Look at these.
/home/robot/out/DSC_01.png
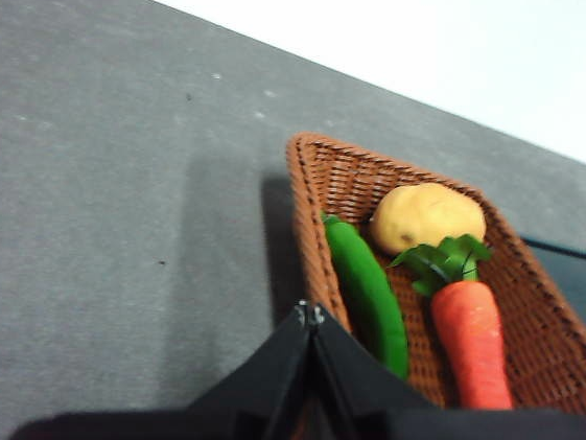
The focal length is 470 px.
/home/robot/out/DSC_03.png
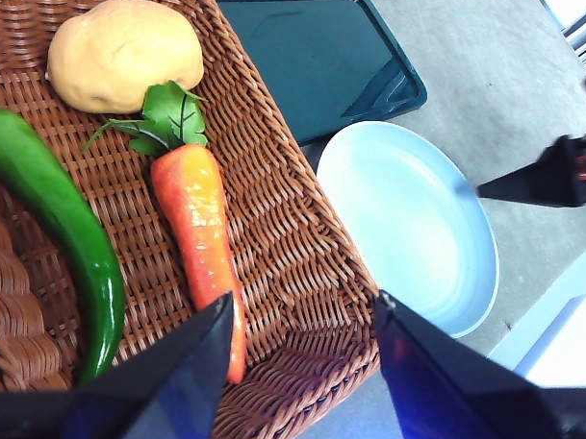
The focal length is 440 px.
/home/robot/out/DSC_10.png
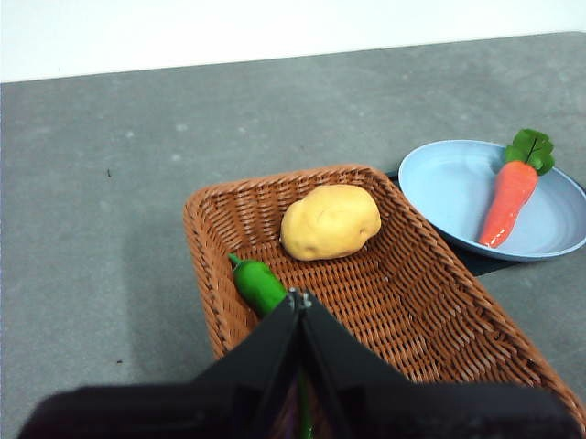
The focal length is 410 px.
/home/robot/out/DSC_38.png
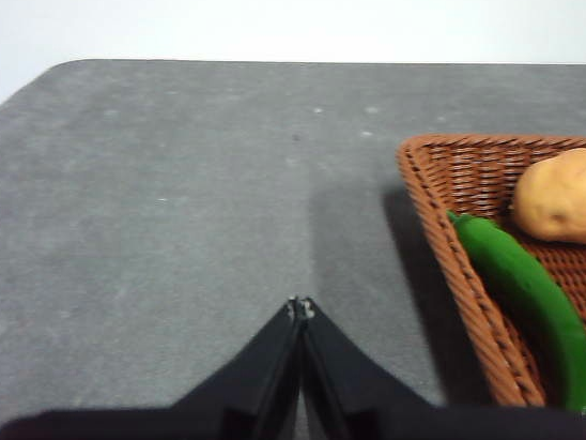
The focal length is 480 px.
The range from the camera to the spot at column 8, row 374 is 26 cm.
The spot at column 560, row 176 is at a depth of 31 cm.
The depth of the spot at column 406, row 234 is 37 cm.
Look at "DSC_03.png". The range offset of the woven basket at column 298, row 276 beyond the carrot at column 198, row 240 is 4 cm.
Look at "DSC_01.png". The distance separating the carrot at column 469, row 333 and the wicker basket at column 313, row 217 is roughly 12 cm.
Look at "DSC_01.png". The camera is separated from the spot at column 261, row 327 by 28 cm.
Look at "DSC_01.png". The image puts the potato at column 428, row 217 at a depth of 34 cm.
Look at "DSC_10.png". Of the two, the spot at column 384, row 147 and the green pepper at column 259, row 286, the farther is the spot at column 384, row 147.
